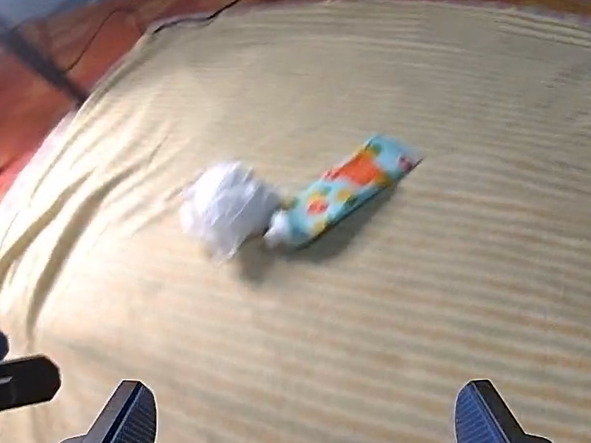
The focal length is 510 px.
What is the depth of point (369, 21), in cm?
42.4
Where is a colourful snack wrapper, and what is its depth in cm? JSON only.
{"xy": [346, 197], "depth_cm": 29.5}
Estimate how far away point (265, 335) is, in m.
0.26
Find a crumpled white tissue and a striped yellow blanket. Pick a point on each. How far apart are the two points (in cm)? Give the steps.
Crumpled white tissue: pixel (230, 206), depth ~ 28.2 cm
Striped yellow blanket: pixel (484, 283), depth ~ 25.3 cm
Gap across the image ~ 14.0 cm
Depth gap = 28.2 - 25.3 = 2.9 cm
Total distance = sqrt(gap across the image**2 + depth gap**2) = sqrt(14.0**2 + 2.9**2) = 14.3 cm
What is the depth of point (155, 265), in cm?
30.9
